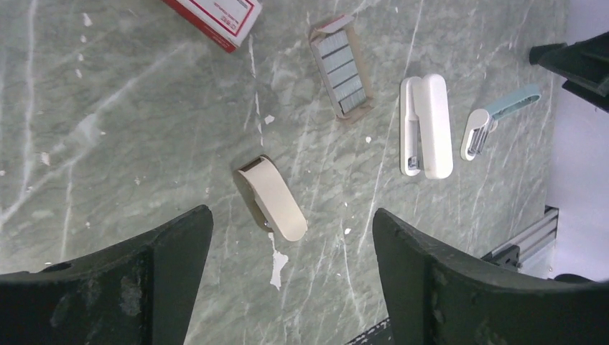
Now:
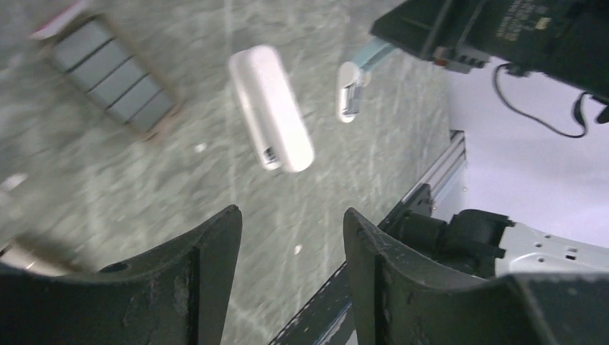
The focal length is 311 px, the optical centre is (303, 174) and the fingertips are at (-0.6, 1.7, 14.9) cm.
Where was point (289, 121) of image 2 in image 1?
[442, 136]
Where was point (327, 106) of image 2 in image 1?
[455, 141]
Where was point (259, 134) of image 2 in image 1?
[409, 143]
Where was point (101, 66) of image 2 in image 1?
[338, 60]
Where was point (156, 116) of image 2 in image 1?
[353, 105]
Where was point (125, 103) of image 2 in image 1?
[341, 89]
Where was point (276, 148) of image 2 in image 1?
[424, 156]
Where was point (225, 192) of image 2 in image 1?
[372, 181]
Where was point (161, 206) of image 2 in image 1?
[333, 174]
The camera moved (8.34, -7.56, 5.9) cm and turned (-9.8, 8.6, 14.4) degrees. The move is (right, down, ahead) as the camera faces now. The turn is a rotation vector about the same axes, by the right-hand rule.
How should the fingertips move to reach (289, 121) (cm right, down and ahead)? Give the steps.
Same point in image 1: (442, 136)
Lens distortion: small
With the camera's turn undone = (442, 136) rotated by (9.8, -8.6, -14.4) degrees = (374, 56)
Parallax in x = 374 − 289 = 85 px
Pixels from centre = 374 − 303 = 71 px
Depth = (focal length × move right − pixels from centre × move ahead) / parallax = (311 × 8.34 − 71 × 5.9) / 85 = (2593.74 − 418.9) / 85 = 2174.84 / 85 = 25.6 cm
Right of the camera = (x − centre x) × depth / focal length = (289 − 303) × 25.6 / 311 = -1.2 cm
Down from the camera = (y − centre y) × depth / focal length = (121 − 174) × 25.6 / 311 = -4.4 cm
From the fingertips = (right, down, depth) − fingertips = (-1.2, -4.4, 25.6) − (-0.6, 1.7, 14.9) = (-0.6, -6.1, 10.7) cm
Would closing now pinch that exact spot? no
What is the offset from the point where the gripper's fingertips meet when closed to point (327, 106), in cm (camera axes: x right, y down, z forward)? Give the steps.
Same point in image 1: (455, 141)
Lens distortion: small
With the camera's turn undone = (455, 141) rotated by (9.8, -8.6, -14.4) degrees = (387, 59)
Parallax in x = 387 − 327 = 60 px
Pixels from centre = 387 − 303 = 84 px
Depth = (focal length × move right − pixels from centre × move ahead) / parallax = (311 × 8.34 − 84 × 5.9) / 60 = (2593.74 − 495.6) / 60 = 2098.14 / 60 = 35.0 cm
Right of the camera = (x − centre x) × depth / focal length = (327 − 303) × 35.0 / 311 = 2.7 cm
Down from the camera = (y − centre y) × depth / focal length = (106 − 174) × 35.0 / 311 = -7.7 cm
From the fingertips = (right, down, depth) − fingertips = (2.7, -7.7, 35.0) − (-0.6, 1.7, 14.9) = (3.3, -9.4, 20.1) cm
Would closing now pinch that exact spot? no
